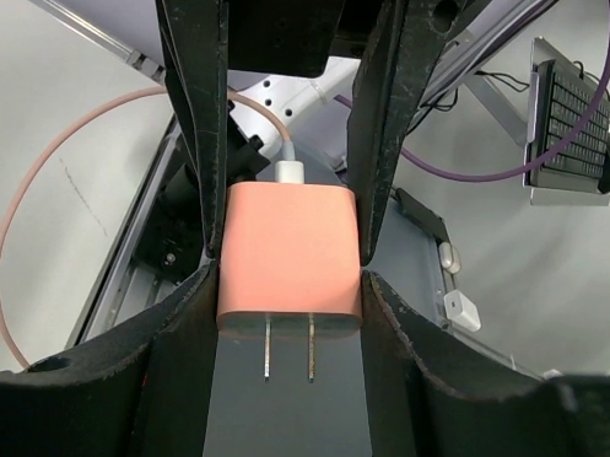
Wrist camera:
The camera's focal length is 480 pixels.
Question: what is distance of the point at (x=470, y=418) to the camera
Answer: 4.7 cm.

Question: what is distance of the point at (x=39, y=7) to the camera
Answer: 60.8 cm.

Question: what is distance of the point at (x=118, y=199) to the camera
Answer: 52.8 cm.

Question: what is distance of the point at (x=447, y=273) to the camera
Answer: 90.4 cm.

